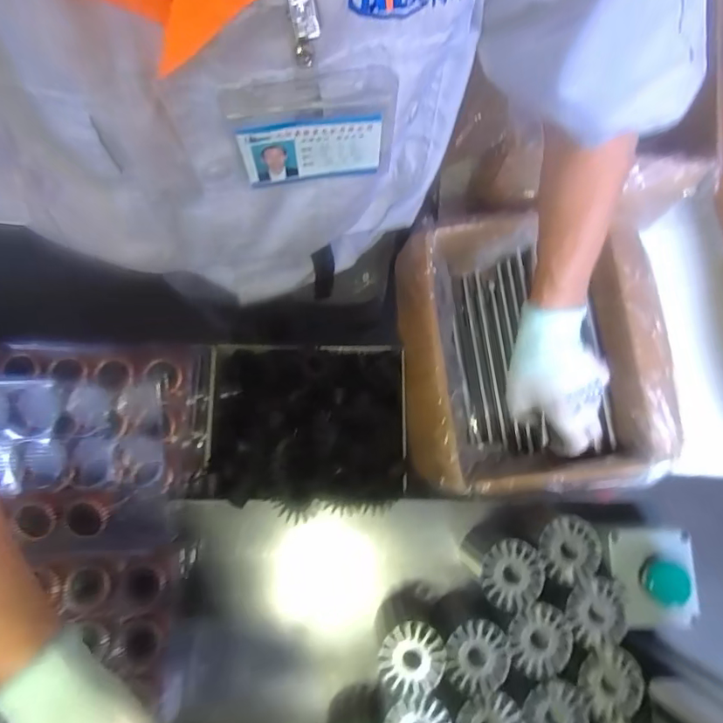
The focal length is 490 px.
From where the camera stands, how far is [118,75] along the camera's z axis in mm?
238

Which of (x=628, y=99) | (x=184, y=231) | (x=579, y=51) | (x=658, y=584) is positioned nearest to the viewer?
(x=579, y=51)

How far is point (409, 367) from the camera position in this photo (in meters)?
0.54

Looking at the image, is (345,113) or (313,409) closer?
(345,113)

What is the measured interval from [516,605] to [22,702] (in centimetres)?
34.1

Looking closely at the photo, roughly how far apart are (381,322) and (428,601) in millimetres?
745

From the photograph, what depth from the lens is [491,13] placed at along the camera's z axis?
30.3 centimetres

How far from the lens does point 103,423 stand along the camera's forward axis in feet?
1.54

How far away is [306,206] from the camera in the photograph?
38.2cm

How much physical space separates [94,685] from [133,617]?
0.17 m

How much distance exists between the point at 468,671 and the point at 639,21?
1.515 feet

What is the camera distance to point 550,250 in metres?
0.44

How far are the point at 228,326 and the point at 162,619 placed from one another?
60.1cm

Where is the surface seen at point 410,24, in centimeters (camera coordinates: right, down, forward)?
(2.6, -17.6, 25.5)

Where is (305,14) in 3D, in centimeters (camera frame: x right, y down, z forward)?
(-2.6, -16.1, 22.6)

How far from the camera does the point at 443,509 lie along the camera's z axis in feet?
1.64

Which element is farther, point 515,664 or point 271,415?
point 271,415

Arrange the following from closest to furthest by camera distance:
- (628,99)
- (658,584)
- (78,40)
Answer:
(78,40) → (628,99) → (658,584)

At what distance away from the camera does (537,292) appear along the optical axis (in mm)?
455

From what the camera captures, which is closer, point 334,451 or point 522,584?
point 522,584

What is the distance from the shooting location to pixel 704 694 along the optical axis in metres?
0.36

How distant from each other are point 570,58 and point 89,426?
0.48 meters

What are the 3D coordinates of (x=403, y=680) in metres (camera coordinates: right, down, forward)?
(0.034, 0.257, 0.393)
